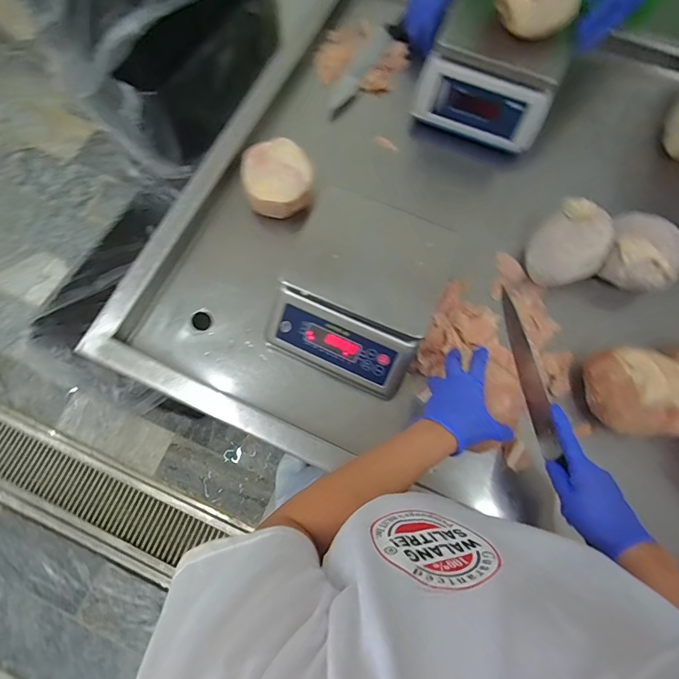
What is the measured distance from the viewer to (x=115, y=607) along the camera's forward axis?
1.252m

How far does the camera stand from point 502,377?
1.848ft

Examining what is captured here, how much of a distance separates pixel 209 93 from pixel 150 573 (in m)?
1.424

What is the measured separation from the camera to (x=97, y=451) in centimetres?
139.9

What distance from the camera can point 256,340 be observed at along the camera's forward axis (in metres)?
0.670

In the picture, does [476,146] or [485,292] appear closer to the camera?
[485,292]

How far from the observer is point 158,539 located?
4.377ft

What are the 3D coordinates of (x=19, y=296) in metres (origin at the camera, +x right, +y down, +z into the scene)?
(-1.223, -0.166, 1.566)

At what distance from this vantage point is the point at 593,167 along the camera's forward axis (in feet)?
3.009

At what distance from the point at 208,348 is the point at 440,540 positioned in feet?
1.615

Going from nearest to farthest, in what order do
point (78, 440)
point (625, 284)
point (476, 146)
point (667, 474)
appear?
point (667, 474)
point (625, 284)
point (476, 146)
point (78, 440)

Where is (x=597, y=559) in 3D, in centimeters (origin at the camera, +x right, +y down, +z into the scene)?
(20.5, 17.4, 32.4)

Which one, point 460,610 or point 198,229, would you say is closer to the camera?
point 460,610

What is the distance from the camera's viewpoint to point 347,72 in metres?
0.853

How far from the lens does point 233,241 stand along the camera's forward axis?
0.713m

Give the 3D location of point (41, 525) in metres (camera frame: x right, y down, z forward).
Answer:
(-0.962, 0.601, 1.320)

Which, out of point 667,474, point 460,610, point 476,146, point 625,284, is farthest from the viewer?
point 476,146

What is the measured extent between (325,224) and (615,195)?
706 mm

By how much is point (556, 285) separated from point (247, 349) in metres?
0.531

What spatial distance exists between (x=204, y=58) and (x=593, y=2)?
86.5 centimetres

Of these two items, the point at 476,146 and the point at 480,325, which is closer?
the point at 480,325

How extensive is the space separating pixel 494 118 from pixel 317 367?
1.887 feet

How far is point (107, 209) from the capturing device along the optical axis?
1731 millimetres
